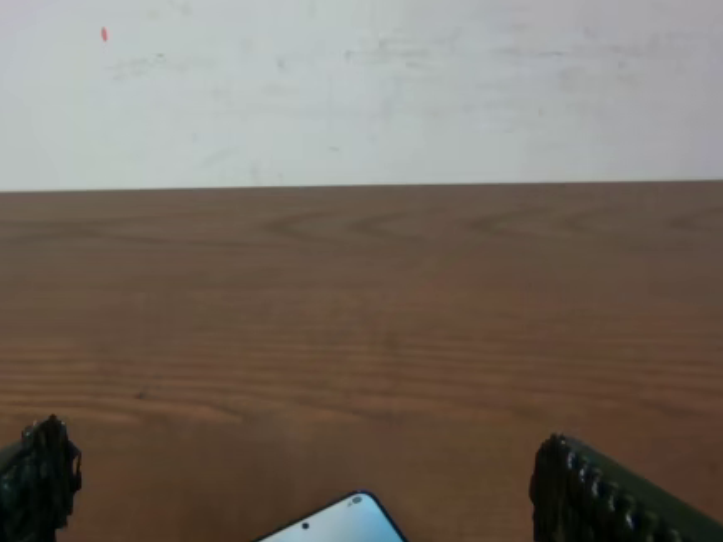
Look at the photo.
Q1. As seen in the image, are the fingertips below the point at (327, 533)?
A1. no

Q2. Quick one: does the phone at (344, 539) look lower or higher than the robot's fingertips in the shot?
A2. lower

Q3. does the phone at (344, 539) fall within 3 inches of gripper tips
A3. no

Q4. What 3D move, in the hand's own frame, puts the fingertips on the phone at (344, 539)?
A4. right: 0.8 inches; down: 5.8 inches; forward: 3.8 inches

